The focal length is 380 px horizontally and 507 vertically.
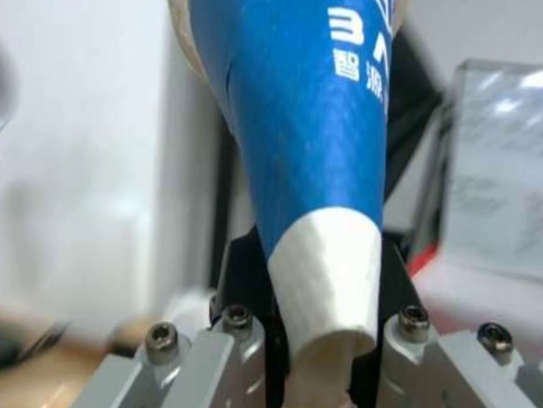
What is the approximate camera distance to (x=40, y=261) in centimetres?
84.8

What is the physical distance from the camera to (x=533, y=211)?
2123mm

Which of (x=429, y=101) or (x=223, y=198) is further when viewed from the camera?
(x=429, y=101)

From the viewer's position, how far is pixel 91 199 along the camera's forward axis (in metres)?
0.800

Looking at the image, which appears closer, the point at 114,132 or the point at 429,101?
the point at 114,132

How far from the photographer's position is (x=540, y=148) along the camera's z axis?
2.084 meters

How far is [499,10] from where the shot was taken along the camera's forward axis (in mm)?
2126

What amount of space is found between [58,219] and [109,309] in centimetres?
20.3

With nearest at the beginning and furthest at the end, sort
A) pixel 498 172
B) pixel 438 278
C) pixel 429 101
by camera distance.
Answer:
pixel 438 278 < pixel 429 101 < pixel 498 172

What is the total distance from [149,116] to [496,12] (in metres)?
2.134

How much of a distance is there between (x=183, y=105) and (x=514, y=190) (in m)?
2.047

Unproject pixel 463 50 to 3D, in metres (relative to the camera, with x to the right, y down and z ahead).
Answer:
(1.101, -0.659, 2.198)

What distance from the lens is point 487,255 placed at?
2.232 metres

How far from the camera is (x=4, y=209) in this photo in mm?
868

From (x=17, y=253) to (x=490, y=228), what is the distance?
229.5cm

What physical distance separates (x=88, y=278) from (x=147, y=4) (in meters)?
0.424

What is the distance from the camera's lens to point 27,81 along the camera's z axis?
2.717 feet

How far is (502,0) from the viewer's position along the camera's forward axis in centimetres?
211.7

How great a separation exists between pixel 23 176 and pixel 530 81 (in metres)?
2.370

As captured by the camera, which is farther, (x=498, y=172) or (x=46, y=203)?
(x=498, y=172)

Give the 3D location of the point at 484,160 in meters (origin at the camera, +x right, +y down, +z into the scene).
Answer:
(1.219, -0.183, 2.183)

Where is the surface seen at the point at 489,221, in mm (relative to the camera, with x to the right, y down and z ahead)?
(1270, 76, 2209)

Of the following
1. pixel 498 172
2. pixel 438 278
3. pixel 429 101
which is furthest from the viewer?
pixel 498 172
